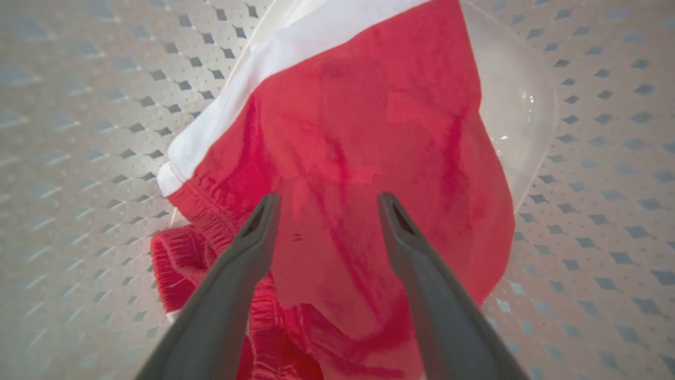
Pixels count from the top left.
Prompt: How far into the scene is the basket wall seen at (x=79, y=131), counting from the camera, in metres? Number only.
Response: 0.105

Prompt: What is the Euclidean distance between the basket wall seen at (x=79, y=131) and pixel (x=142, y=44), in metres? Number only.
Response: 0.046

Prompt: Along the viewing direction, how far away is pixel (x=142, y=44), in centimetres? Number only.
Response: 10.9

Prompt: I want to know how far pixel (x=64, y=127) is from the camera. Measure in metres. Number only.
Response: 0.098

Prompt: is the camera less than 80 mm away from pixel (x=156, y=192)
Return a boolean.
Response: false

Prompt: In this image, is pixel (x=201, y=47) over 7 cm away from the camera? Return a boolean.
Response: true

